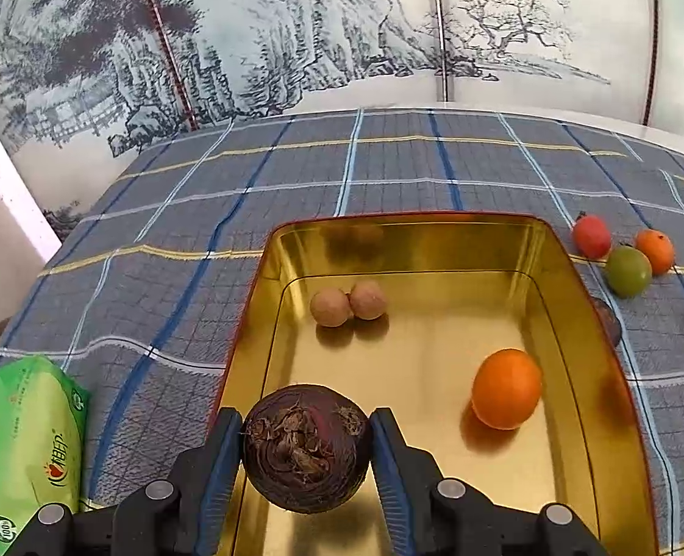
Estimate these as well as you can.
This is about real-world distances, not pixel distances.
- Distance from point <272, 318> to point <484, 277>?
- 0.144 m
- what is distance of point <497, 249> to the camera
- 0.233 m
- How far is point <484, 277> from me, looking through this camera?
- 0.245 m
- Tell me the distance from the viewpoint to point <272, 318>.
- 0.218 m
